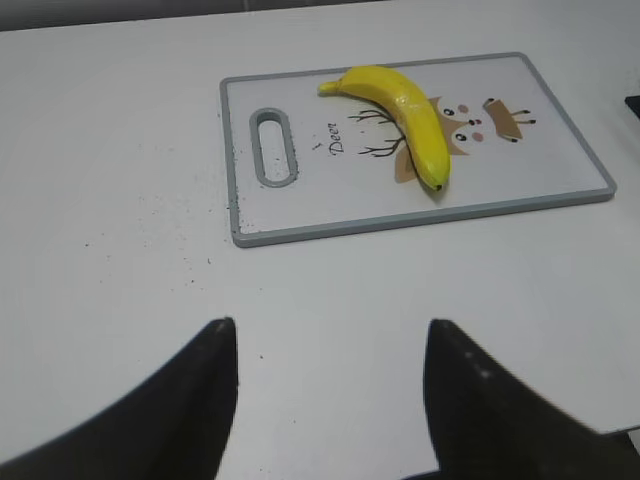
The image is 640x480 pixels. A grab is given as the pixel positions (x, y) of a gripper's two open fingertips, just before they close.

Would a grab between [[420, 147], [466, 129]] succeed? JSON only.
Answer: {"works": false, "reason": "finger_hits_object"}

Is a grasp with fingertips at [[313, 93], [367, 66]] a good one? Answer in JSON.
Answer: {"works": false, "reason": "slips"}

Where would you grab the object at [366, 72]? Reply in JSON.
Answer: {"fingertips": [[386, 143], [434, 105]]}

